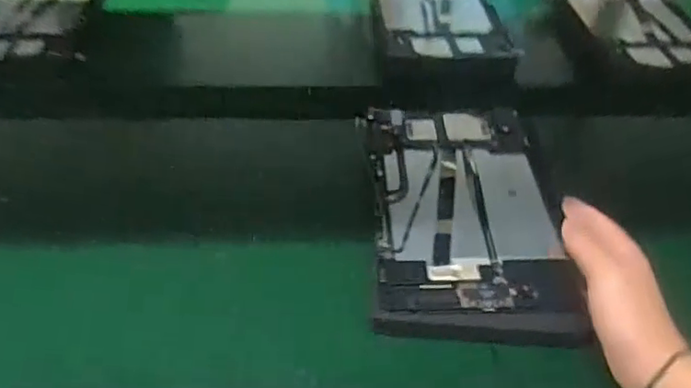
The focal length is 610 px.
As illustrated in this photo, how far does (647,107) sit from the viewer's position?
27.79 inches

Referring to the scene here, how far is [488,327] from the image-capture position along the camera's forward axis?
1.461 ft

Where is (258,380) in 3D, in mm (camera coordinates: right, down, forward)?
(-81, 172, 572)

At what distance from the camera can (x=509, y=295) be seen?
0.439 metres

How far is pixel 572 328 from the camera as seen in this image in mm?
437

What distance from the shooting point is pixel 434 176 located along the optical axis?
0.535 meters

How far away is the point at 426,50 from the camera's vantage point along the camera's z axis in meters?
0.684

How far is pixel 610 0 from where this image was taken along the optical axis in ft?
2.622

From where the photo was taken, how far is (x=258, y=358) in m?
0.578

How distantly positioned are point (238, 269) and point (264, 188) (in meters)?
0.082

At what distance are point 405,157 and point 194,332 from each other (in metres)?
0.254

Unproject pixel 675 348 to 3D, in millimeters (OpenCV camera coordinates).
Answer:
(191, 89, 353)

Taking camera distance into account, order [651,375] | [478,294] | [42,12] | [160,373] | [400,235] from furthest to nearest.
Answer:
[42,12]
[160,373]
[400,235]
[478,294]
[651,375]

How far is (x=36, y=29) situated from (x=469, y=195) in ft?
1.786

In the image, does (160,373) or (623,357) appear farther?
(160,373)

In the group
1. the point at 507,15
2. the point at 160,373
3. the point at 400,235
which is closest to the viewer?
the point at 400,235

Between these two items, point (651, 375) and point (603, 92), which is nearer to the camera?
point (651, 375)

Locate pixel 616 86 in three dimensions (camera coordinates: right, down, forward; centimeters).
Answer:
(32.7, -12.9, 72.4)

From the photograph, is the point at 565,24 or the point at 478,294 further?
the point at 565,24

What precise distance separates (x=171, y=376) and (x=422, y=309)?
0.264m

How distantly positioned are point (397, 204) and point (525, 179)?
0.117 meters

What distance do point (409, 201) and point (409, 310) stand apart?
0.110m

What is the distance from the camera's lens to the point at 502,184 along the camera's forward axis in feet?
1.695
